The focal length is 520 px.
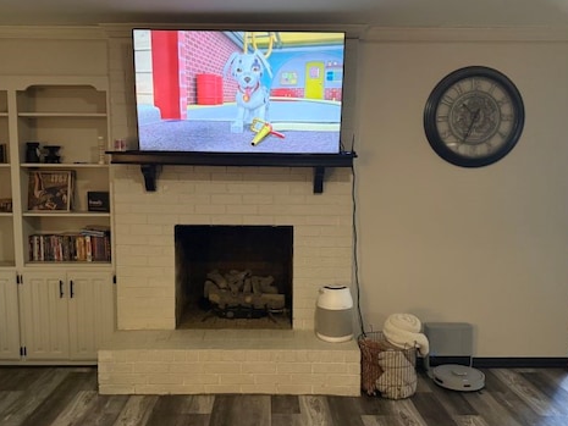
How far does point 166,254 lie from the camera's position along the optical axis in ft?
11.8

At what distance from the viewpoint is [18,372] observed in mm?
3583

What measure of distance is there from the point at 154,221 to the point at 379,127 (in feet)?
5.56

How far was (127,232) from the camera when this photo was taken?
11.7ft

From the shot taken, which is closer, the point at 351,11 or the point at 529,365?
the point at 351,11

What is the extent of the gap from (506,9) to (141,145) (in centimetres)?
237

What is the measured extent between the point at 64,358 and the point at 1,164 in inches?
57.1

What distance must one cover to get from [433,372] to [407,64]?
2.14 metres

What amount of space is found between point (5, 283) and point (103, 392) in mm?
1099

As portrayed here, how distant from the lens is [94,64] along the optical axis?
11.7 feet

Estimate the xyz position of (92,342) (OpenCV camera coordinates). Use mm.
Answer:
(-1384, 934, 3658)

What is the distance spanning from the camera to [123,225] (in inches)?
140

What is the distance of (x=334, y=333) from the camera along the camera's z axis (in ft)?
11.2

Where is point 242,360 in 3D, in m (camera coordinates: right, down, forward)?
(-0.27, 0.95, 3.26)

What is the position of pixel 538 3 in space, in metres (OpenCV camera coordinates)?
(1.43, -1.18, 3.00)

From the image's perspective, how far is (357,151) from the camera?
365 centimetres

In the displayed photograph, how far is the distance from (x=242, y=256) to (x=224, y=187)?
0.78 m

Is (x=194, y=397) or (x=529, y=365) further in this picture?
(x=529, y=365)

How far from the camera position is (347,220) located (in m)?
3.61

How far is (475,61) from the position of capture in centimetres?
362
